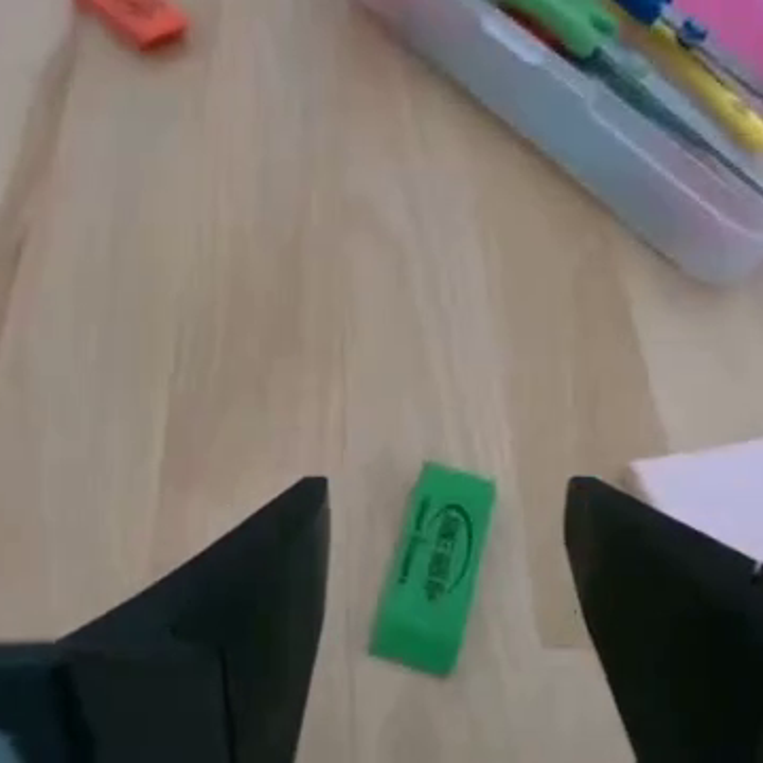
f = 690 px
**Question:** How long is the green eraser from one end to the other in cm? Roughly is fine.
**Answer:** Around 5 cm

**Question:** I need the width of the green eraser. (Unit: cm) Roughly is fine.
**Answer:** Around 2 cm

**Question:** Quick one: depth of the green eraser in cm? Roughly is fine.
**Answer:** Around 16 cm

